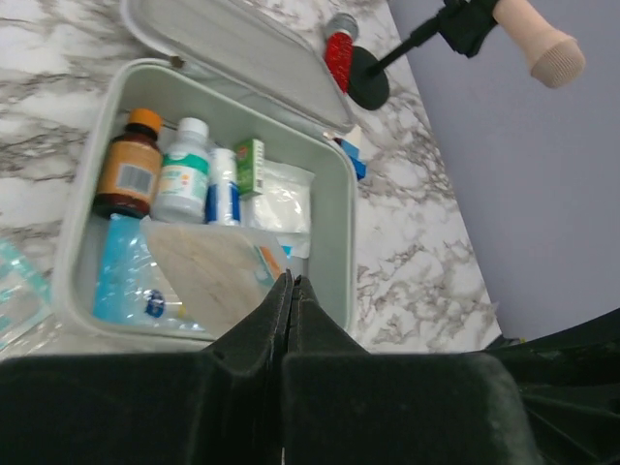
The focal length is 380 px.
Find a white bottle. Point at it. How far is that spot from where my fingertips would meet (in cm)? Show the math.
Where the fingertips would meet: pixel (296, 285), depth ≈ 14.9 cm
White bottle: pixel (184, 179), depth ≈ 33.5 cm
Ahead = object depth - fingertip depth = 33.5 - 14.9 = 18.6 cm
Right of the fingertips ≈ -10.7 cm
Down from the fingertips ≈ -7.0 cm
Distance = √(ahead² + right² + down²) = √(18.6² + (-10.7)² + (-7.0)²) = 22.6 cm
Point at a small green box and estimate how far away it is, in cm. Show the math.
Position in the image: (250, 150)
Opposite edges: (249, 139), (249, 196)
Size in the image = 196 - 139 = 57 px
Real size ≈ 5.9 cm
Distance from the camera = focal length · real size / size in the image = 380 · 5.9 / 57 = 39.3 cm
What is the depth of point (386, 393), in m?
0.031
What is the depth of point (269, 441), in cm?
6.5
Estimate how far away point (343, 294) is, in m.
0.388
